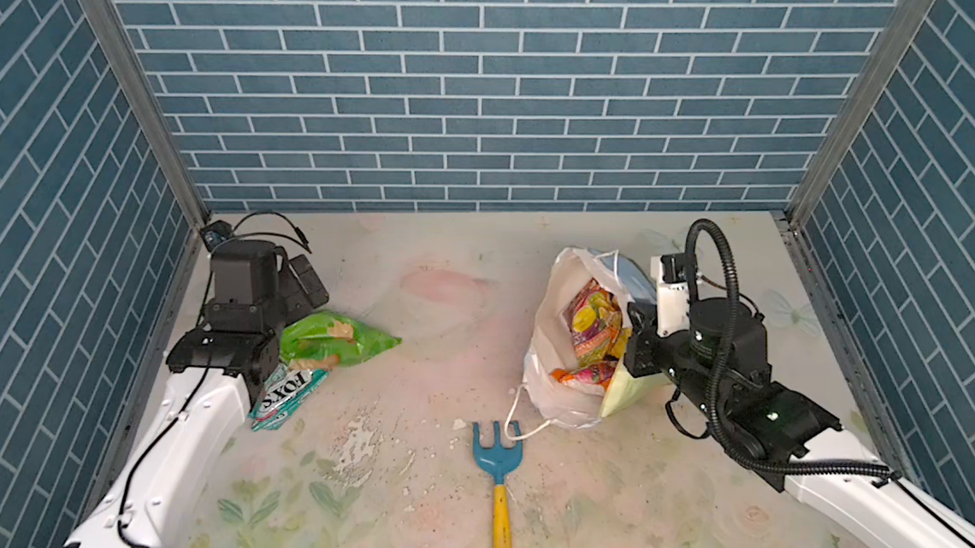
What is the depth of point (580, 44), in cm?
100.7
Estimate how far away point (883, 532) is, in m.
0.49
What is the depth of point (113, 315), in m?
0.99
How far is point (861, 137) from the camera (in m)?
1.09
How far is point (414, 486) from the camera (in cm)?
89.8
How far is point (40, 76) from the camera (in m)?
0.83
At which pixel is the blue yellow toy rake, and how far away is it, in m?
(500, 459), 0.903 m
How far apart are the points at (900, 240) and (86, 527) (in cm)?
110.9
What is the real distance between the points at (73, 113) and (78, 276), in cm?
23.6
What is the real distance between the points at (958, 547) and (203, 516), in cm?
84.6
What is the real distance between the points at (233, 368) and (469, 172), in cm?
73.0
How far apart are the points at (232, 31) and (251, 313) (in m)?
0.58
